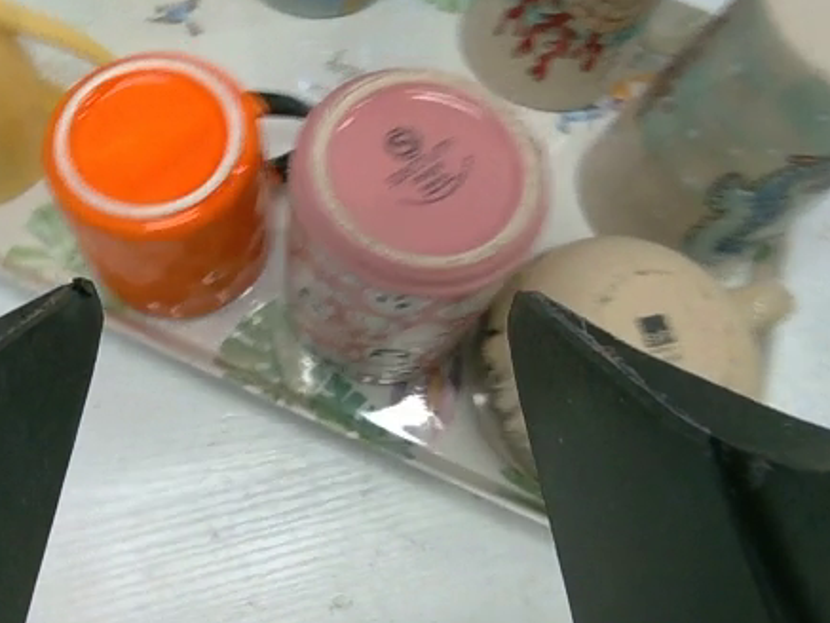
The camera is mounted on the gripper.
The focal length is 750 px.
- To reach the pink mug at x=418, y=181, which way would the tray at x=200, y=10 need to slide across the image, right or left?
- Right.
- Look at the orange mug at x=162, y=177: is the pink mug at x=418, y=181 to its left or its right in the photo?
- Right.
- If the tray at x=200, y=10 stays put, does the orange mug at x=162, y=177 need a nudge closer to the camera or farther from the camera to meet it?
- Farther.
- The tray at x=200, y=10 remains still. In the picture, must the pink mug at x=418, y=181 travel down or up to get to it?
- Up.
- Depth from the camera, the tray at x=200, y=10 as reference: is the pink mug at x=418, y=181 farther or closer?
- Closer.
- In this photo, which way must the tray at x=200, y=10 travel vertically to reach the orange mug at x=162, y=177: up or down?
- Down.
